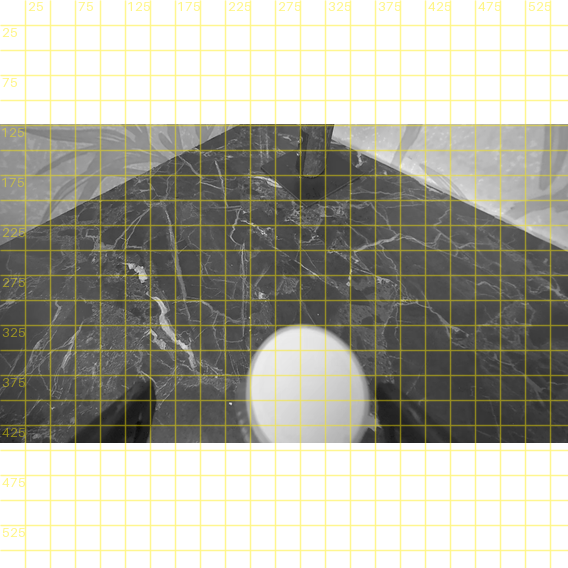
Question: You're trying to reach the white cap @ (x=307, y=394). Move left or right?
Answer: right

